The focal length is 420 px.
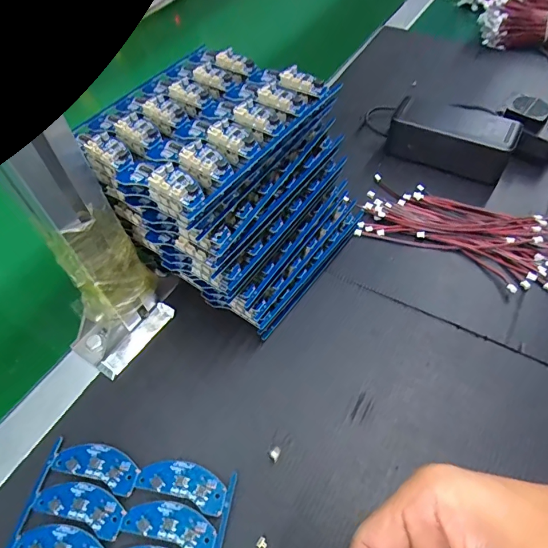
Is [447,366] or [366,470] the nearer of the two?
[366,470]

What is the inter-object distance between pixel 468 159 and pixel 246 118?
28.0 cm

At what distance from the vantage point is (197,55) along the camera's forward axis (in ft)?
1.139

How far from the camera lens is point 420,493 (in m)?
0.181

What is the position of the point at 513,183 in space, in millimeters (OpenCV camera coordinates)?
(263, -99, 463)

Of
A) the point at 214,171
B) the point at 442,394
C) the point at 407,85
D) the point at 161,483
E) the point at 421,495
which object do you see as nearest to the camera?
the point at 421,495

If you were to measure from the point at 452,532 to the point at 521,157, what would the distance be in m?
0.420

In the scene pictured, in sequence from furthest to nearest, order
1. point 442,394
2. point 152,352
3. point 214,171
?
point 152,352 → point 442,394 → point 214,171

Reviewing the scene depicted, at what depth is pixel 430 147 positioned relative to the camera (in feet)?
1.503

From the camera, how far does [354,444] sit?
0.307 metres

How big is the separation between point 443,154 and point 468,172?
0.033 m

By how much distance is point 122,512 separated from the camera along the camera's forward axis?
28.6cm

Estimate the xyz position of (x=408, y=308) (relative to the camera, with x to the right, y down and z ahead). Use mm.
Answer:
(119, 31, 375)

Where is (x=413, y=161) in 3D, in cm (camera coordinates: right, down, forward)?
(15.9, -12.8, 48.0)

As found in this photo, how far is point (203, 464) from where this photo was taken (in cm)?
31.0

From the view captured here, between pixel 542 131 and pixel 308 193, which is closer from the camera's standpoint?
pixel 308 193

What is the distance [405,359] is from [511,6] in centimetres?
55.6

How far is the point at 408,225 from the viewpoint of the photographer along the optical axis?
16.71 inches

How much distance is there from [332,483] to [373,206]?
0.861ft

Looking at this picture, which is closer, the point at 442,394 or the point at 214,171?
the point at 214,171

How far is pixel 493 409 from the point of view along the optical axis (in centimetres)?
32.1

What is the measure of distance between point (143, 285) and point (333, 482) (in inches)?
8.37

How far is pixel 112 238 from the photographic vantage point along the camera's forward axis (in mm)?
305
